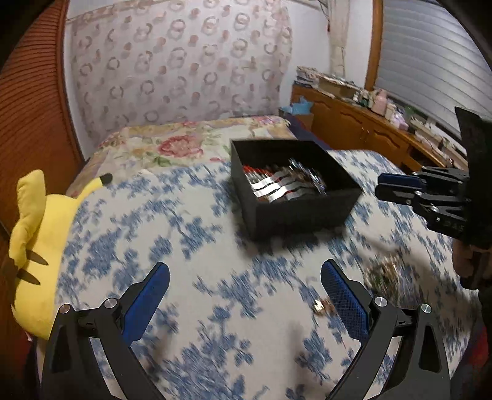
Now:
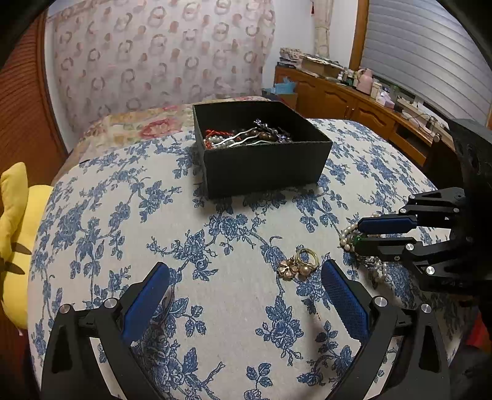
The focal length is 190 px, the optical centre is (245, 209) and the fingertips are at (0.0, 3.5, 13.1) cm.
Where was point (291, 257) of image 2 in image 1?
[325, 297]
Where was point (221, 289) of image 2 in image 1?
[266, 326]
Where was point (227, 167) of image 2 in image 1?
[274, 215]
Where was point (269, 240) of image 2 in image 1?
[306, 281]
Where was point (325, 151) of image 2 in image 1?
[355, 197]
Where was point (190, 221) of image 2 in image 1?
[235, 262]
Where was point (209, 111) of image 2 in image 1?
[247, 148]
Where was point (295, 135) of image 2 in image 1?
[326, 176]
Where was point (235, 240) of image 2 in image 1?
[277, 282]
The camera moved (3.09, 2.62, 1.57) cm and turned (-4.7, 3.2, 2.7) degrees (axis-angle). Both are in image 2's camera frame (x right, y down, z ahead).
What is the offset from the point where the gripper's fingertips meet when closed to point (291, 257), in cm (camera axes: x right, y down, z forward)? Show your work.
Same point in image 1: (325, 297)
Lens distortion: too large to triangulate
Depth ~ 14.5 cm
Right of the camera ~ 3.7 cm
Down from the camera ~ 3.8 cm
Offset = (right, down, depth) - fingertips = (3.7, 3.8, 14.5) - (0.0, 3.5, 13.1) = (3.7, 0.3, 1.4) cm
Would closing now pinch that exact spot? maybe
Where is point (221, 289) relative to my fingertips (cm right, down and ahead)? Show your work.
Same point in image 1: (266, 326)
Lens distortion: too large to triangulate
Depth ~ 12.7 cm
Right of the camera ~ -1.8 cm
Down from the camera ~ 5.8 cm
Offset = (right, down, depth) - fingertips = (-1.8, 5.8, 12.7) - (0.0, 3.5, 13.1) = (-1.8, 2.3, -0.4) cm
Would closing now pinch that exact spot? no
